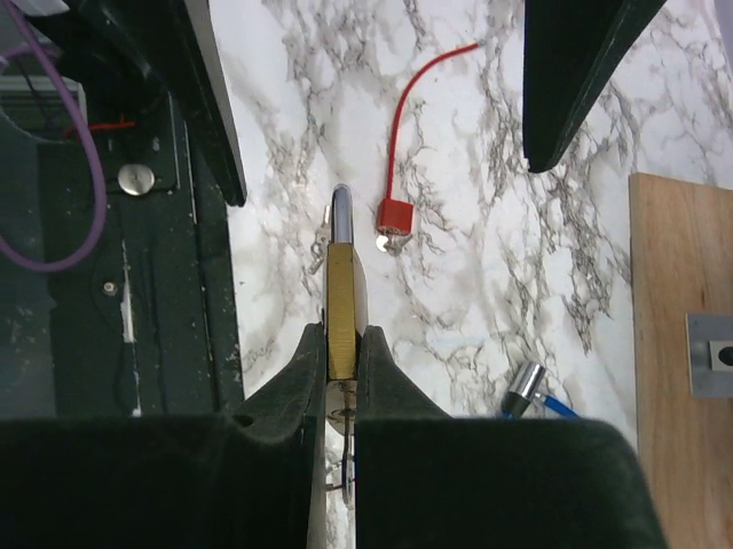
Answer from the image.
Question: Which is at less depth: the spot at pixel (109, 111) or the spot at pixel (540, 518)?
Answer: the spot at pixel (540, 518)

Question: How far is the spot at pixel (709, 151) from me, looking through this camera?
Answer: 60.6 cm

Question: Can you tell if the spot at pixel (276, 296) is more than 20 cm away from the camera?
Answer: yes

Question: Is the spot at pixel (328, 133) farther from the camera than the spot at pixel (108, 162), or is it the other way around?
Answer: the spot at pixel (328, 133)

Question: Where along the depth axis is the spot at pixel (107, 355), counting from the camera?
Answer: 38.3 cm

